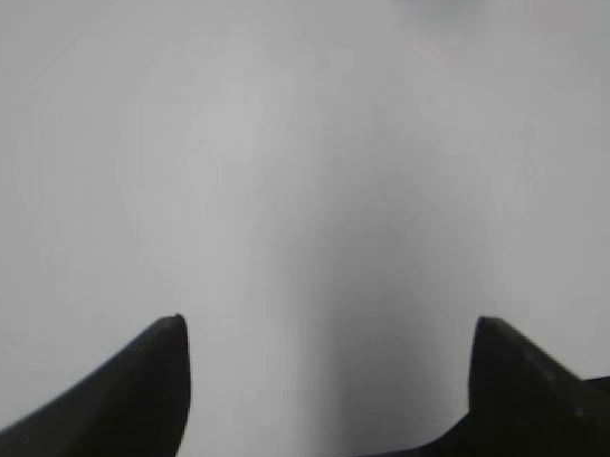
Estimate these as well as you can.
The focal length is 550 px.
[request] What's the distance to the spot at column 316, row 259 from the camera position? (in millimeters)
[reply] Approximately 338mm.
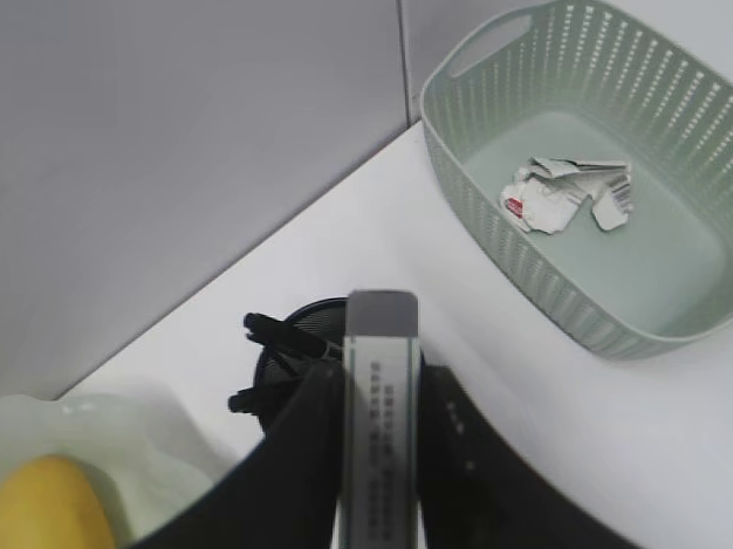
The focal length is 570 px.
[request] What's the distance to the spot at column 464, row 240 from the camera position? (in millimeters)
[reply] Approximately 400mm.
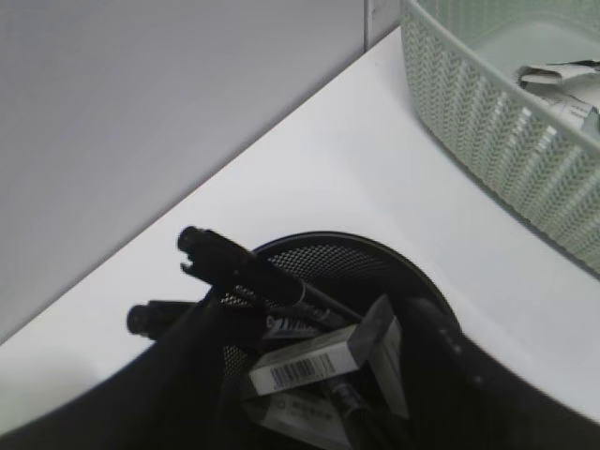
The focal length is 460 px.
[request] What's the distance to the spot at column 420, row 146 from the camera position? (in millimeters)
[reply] Approximately 275mm.
